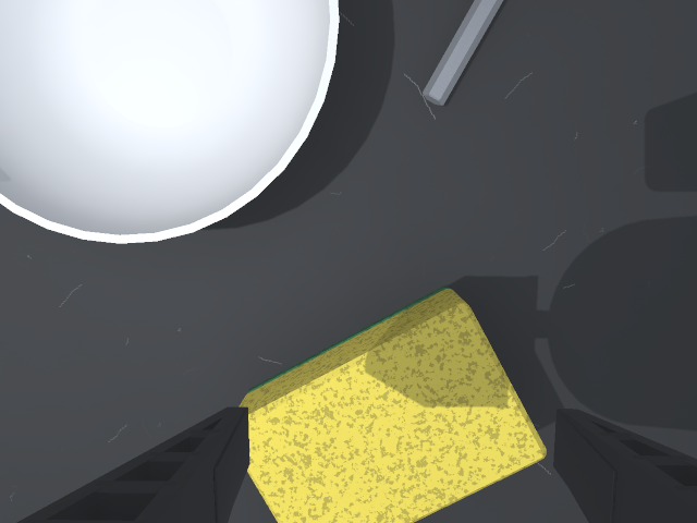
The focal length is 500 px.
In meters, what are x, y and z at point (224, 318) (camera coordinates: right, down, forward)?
(-0.055, 0.025, 0.220)

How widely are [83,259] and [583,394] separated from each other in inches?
8.99

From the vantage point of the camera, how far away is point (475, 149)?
8.19 inches

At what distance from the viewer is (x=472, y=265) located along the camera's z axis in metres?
0.214

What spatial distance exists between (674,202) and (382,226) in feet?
0.402

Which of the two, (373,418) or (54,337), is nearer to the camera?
(373,418)

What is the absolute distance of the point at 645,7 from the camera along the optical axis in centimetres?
20.0

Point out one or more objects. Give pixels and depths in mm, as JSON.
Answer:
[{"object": "bowl", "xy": [155, 108], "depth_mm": 206}, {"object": "sponge", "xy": [389, 421], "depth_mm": 181}]

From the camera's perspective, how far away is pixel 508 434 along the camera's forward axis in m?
0.180

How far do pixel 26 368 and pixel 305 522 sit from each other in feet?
0.473

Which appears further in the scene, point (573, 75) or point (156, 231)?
point (573, 75)

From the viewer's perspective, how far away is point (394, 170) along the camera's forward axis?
0.210 metres

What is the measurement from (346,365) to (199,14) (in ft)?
0.497

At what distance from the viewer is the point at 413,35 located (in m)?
0.203

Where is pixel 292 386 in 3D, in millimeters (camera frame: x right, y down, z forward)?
(-21, 48, 189)

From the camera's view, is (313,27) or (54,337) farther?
(54,337)

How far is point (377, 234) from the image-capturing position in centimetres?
21.3

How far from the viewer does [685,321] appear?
0.214 meters
